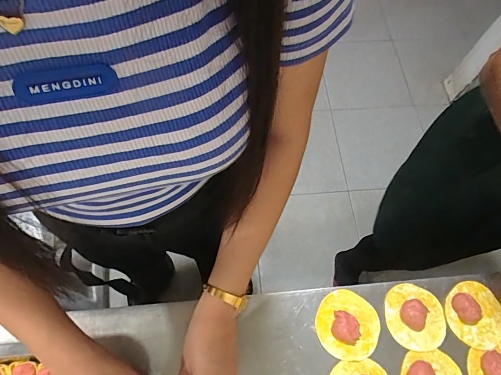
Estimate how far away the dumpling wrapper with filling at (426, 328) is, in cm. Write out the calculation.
Opposite edges: (414, 284), (414, 351)
True size ≈ 9.0 cm
Size in the image = 351 - 284 = 67 px
Focal length ≈ 360 px
Depth = focal length * true size / size in the image = 360 * 9.0 / 67 = 48.4 cm
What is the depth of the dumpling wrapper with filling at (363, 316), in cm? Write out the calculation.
Opposite edges: (347, 289), (347, 361)
True size ≈ 9.5 cm
Size in the image = 361 - 289 = 72 px
Depth = focal length * true size / size in the image = 360 * 9.5 / 72 = 47.5 cm
